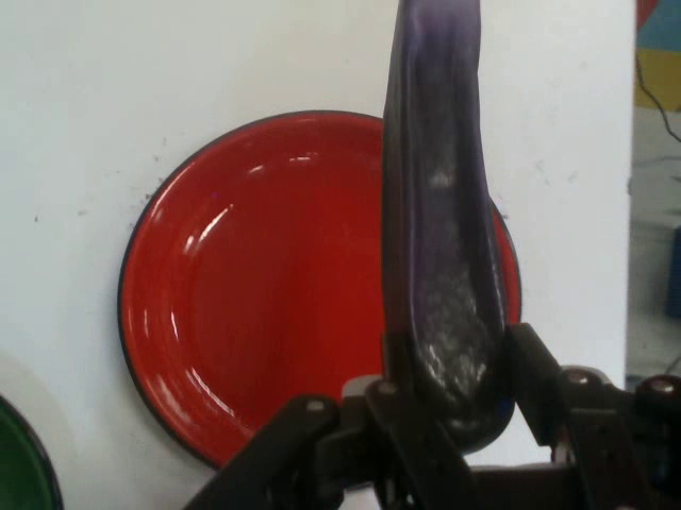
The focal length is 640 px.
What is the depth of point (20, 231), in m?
0.43
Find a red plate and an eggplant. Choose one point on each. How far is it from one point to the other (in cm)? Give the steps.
Red plate: at (249, 292), depth ≈ 41.8 cm
Eggplant: at (443, 284), depth ≈ 18.0 cm
Offset across the image ≈ 9.0 cm
Depth offset = 41.8 - 18.0 = 23.8 cm
Straight-line distance = sqrt(offset across the image^2 + depth offset^2) = sqrt(9.0^2 + 23.8^2) = 25.4 cm
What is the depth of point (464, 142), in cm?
19.3
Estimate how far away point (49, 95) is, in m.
0.46
